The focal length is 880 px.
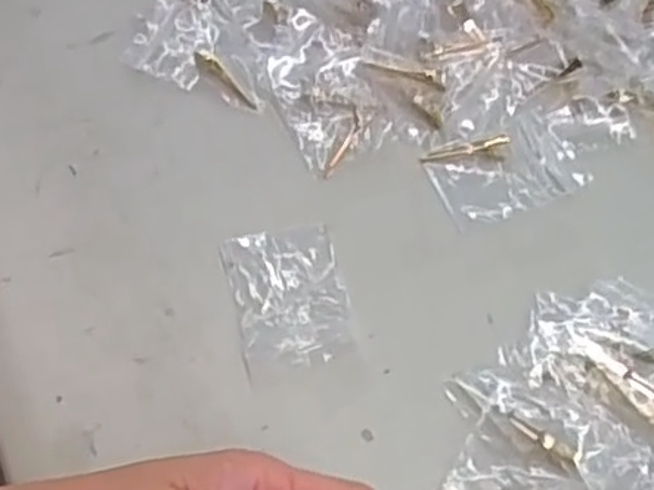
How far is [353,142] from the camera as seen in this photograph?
0.434m

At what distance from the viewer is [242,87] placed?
1.480 feet

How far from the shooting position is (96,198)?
0.412 meters

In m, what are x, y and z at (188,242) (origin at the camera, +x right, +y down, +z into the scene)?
(-0.063, -0.001, 0.401)

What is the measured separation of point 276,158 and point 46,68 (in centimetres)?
13.1

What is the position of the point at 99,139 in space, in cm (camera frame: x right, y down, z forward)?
(-11.0, -5.1, 42.9)

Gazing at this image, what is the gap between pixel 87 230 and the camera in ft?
1.316

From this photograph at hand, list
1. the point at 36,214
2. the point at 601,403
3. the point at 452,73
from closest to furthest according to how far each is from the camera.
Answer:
1. the point at 601,403
2. the point at 36,214
3. the point at 452,73

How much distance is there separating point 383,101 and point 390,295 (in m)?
0.109

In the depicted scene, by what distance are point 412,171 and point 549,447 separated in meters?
0.150

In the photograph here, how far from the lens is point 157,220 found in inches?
16.00

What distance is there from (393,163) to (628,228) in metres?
0.118

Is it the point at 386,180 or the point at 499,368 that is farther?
the point at 386,180

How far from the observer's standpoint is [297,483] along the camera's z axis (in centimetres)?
28.8

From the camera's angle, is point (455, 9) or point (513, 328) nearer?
point (513, 328)

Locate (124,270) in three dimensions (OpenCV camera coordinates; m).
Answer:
(-0.089, 0.011, 0.393)

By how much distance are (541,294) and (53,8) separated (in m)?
0.296

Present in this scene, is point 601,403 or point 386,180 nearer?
point 601,403

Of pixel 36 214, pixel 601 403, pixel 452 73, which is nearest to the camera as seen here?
pixel 601 403

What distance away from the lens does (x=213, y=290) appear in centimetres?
39.0

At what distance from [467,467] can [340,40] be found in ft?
0.749

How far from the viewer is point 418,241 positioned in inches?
16.21

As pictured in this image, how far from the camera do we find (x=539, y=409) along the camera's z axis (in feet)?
1.184
